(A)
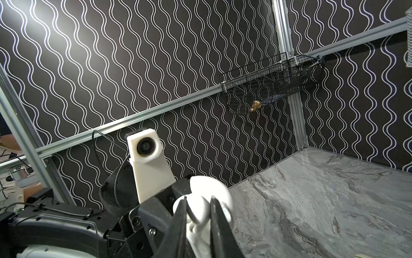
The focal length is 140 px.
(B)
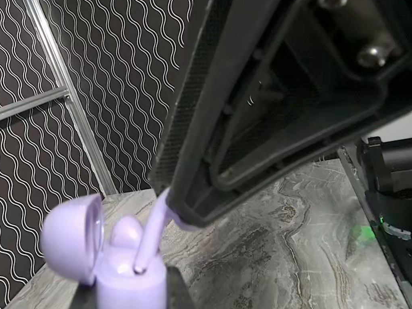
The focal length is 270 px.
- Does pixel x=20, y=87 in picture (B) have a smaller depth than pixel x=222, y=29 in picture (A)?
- no
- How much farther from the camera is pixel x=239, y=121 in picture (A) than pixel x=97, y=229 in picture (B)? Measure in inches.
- 22.6 inches
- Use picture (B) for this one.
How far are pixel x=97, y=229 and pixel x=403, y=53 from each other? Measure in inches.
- 3.9 inches
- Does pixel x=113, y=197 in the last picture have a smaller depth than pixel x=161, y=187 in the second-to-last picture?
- no
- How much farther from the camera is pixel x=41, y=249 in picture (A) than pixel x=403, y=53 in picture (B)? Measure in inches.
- 5.7 inches
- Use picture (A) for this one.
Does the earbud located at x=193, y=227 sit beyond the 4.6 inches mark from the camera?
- no
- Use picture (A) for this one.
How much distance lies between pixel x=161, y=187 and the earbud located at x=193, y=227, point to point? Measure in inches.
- 4.5 inches
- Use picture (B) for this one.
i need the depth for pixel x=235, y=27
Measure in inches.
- 2.9 inches
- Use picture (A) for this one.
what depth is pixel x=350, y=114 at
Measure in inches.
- 21.3 inches
